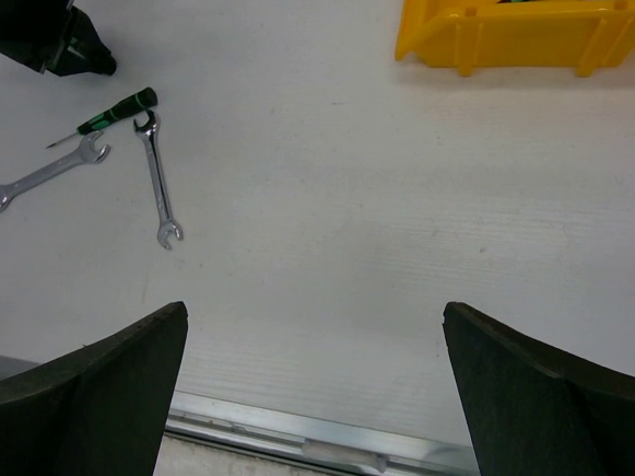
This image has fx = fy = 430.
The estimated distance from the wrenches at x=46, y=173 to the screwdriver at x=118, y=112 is 11 cm.
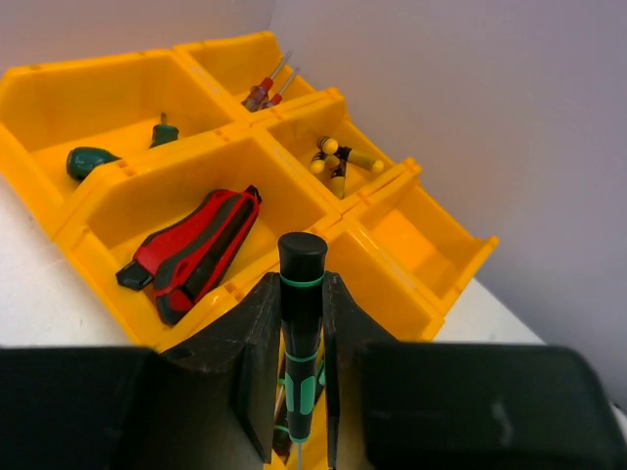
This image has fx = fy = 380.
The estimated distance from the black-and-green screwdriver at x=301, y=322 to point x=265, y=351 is 4 cm.
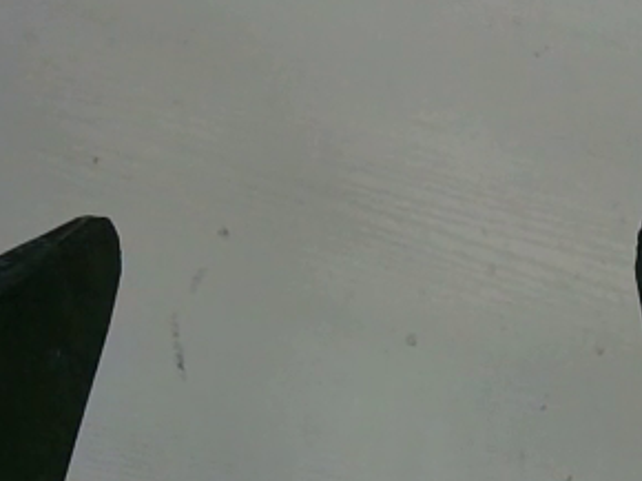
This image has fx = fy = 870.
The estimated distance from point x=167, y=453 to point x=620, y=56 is 27 cm.
